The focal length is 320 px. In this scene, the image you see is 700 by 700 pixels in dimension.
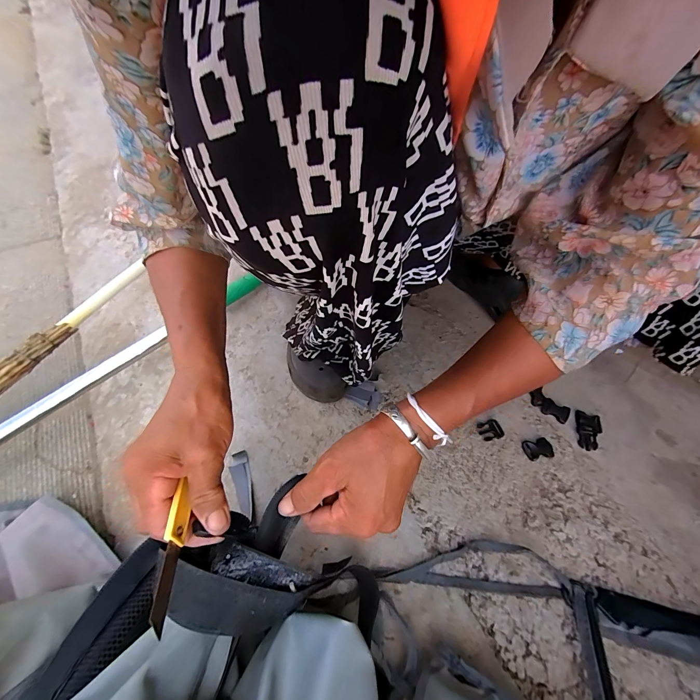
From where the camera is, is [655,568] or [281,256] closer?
[281,256]

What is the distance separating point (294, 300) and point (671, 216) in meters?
0.451

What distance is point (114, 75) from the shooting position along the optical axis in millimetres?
139

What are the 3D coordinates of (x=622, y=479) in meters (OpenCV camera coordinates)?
(0.358, 0.170, 0.415)

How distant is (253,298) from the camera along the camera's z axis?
21.83 inches

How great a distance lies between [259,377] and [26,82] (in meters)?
1.569

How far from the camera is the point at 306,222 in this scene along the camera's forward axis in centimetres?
12.3

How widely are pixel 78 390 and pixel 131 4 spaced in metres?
0.505

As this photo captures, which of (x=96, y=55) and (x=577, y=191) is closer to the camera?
(x=96, y=55)

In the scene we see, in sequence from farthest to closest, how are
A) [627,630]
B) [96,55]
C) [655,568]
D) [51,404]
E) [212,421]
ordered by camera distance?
1. [51,404]
2. [655,568]
3. [627,630]
4. [212,421]
5. [96,55]

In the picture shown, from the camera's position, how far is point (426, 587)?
34.8 centimetres

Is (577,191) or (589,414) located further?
(589,414)

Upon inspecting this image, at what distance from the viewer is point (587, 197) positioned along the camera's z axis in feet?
0.801

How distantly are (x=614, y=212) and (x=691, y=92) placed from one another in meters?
0.073

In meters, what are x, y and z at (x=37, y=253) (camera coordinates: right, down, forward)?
(-0.686, -0.212, 0.693)

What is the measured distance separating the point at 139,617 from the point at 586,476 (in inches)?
19.74

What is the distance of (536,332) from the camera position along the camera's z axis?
9.56 inches

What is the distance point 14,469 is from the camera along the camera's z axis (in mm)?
463

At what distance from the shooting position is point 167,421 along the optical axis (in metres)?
0.221

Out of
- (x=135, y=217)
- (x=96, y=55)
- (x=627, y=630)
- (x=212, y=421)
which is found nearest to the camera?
(x=96, y=55)

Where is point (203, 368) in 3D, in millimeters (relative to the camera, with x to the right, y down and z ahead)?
(-114, 15, 246)

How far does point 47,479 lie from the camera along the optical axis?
1.503ft

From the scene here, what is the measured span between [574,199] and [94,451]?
0.677 meters
